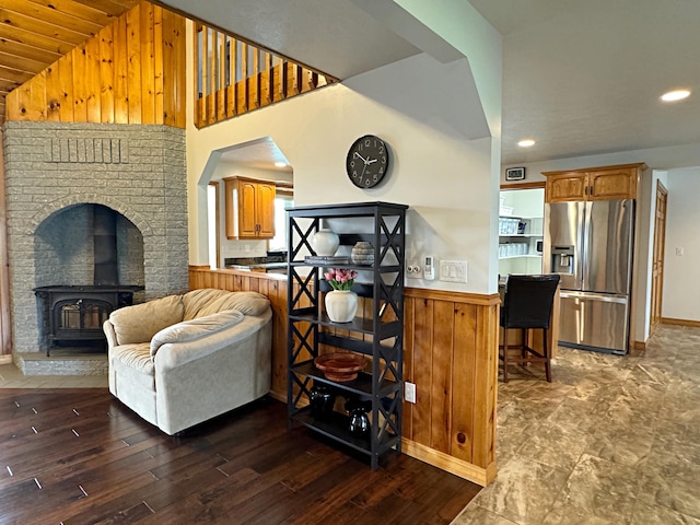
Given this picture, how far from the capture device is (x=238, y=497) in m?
2.14

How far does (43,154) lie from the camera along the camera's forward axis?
399cm

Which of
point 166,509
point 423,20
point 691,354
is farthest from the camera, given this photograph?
point 691,354

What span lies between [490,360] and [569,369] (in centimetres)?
256

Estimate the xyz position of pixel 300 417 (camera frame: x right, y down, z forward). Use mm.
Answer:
(-342, 1063, 2822)

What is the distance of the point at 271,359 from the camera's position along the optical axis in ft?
11.4

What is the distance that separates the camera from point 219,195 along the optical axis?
17.4 feet

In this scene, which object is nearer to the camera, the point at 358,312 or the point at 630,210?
the point at 358,312

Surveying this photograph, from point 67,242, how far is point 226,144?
2.21 metres

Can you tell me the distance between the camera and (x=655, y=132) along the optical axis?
13.0 feet

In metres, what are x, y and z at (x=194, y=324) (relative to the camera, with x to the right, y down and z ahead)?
(-1.10, 0.43, 2.89)

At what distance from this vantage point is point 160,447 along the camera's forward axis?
2.64 metres

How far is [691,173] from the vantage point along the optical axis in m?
6.10

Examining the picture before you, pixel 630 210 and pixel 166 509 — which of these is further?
pixel 630 210

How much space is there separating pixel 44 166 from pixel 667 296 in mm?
8487

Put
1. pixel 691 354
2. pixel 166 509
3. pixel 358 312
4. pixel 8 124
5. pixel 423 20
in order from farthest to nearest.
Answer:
pixel 691 354
pixel 8 124
pixel 358 312
pixel 166 509
pixel 423 20

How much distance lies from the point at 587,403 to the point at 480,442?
1.64m

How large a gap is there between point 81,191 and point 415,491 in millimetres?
4012

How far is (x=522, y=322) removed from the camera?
12.3 ft

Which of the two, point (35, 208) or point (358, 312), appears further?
point (35, 208)

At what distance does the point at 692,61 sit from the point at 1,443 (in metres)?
4.88

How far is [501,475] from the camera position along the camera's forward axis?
2352 millimetres

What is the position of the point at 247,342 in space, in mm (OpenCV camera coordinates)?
(-780, 613, 3133)
